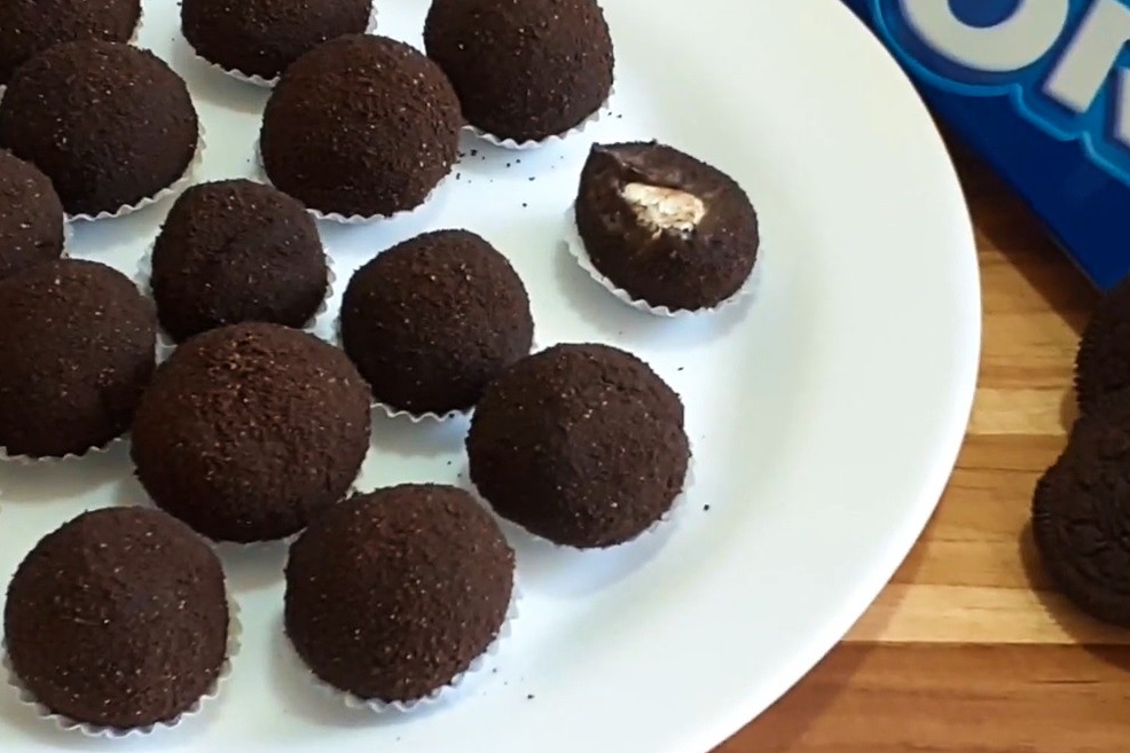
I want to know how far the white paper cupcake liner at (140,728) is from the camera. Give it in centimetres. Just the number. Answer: 42.0
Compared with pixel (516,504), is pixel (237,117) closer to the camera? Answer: nope
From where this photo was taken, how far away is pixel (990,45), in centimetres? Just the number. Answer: 50.3
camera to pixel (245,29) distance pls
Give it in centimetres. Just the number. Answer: 50.7
